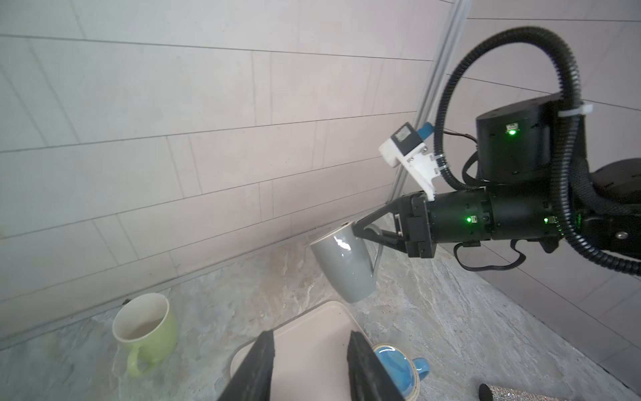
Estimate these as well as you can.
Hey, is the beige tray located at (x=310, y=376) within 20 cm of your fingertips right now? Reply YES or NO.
NO.
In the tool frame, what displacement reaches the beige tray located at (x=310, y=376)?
Right by 0.6 cm, then down by 36.2 cm, then forward by 18.9 cm.
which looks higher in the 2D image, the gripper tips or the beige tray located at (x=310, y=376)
The gripper tips.
